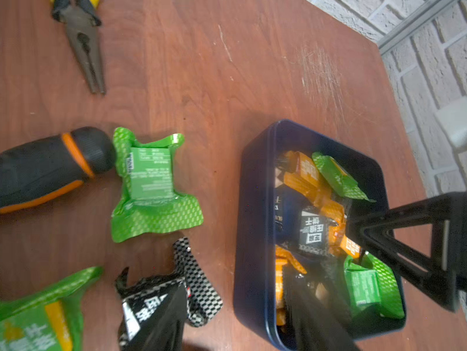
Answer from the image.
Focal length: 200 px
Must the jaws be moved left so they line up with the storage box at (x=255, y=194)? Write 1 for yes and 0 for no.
0
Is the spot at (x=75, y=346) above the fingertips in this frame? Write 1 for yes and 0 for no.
0.
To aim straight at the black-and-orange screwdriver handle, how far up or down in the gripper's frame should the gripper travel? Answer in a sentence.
The black-and-orange screwdriver handle is 29 mm up.
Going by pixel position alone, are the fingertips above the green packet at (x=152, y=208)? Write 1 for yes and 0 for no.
0.
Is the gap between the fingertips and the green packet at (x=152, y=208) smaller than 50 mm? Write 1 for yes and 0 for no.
0
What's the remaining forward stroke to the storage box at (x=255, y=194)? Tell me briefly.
110 mm ahead.
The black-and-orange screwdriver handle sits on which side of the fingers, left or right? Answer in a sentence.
I'm going with left.
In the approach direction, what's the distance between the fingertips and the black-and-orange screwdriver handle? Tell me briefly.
71 mm along the approach axis.
